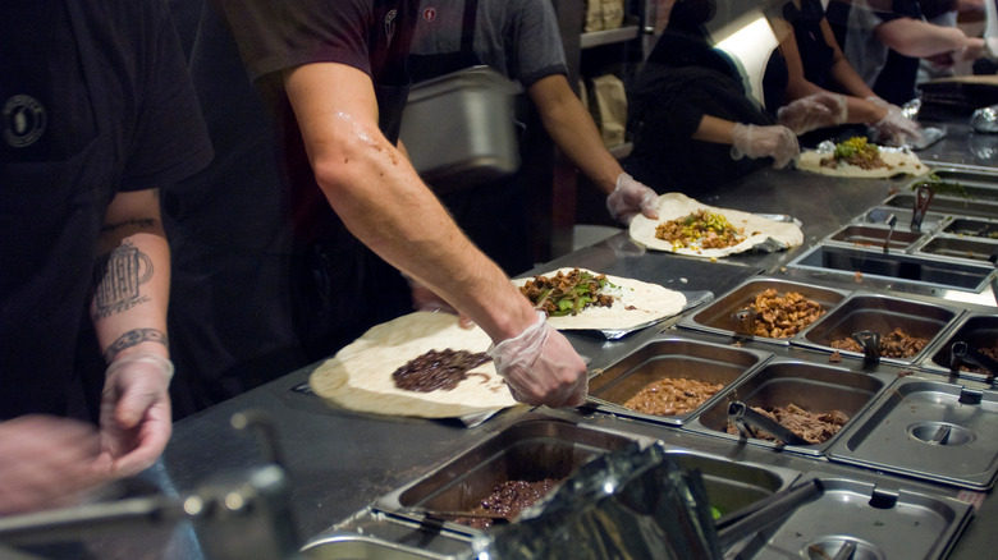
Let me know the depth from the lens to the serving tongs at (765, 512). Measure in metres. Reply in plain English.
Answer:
The serving tongs at (765, 512) sit about 1.44 m away.
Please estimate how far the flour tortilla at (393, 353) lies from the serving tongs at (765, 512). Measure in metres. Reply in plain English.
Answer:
My estimate is 0.75 m.
